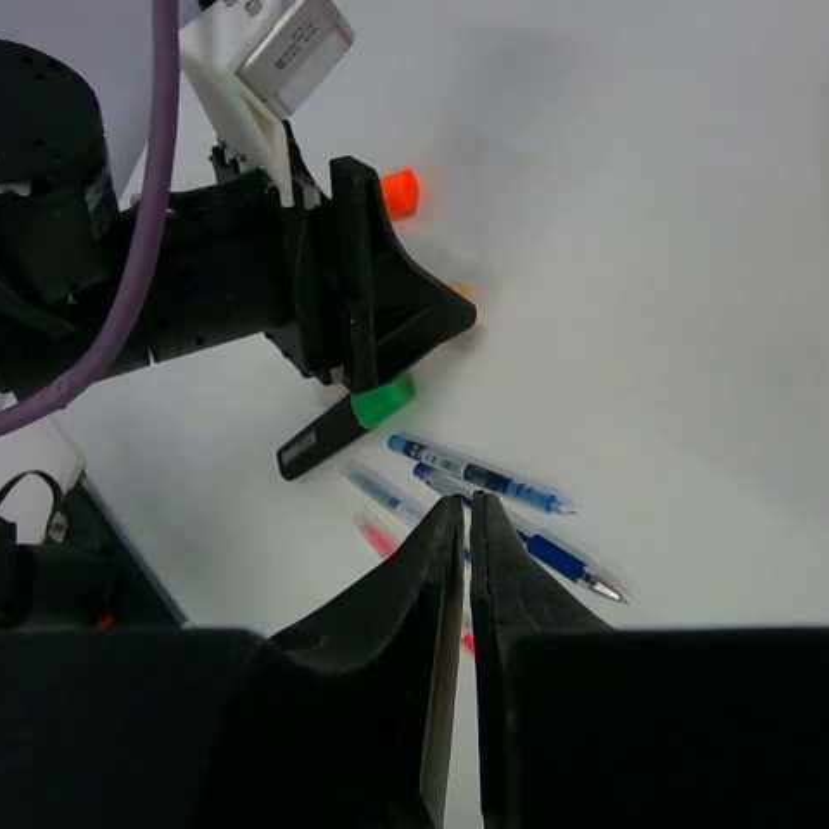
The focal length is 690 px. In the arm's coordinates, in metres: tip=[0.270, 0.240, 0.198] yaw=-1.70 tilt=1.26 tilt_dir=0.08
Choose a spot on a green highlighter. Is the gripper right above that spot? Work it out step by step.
Green highlighter: at (360, 413)
Spot straight below the gripper: (700, 572)
Offset right in the picture ≈ -0.179 m
Offset up in the picture ≈ 0.099 m
Picture right, in the arm's axes = (cos(yaw), sin(yaw)) = (cos(-1.70), sin(-1.70)) = (-0.129, -0.992)
Picture up, in the arm's axes = (-sin(yaw), cos(yaw)) = (0.992, -0.129)
Move = offset right · picture right + offset up · picture up = -0.179 · (-0.129, -0.992) + 0.099 · (0.992, -0.129) = (0.121, 0.165) m
New position = tip + move = (0.270, 0.240) + (0.121, 0.165) = (0.391, 0.405) m
Length of the move = √(0.121² + 0.165²) = 0.205 m
Lined up (within 0.02 m)? 0.205 ≥ 0.02, so no
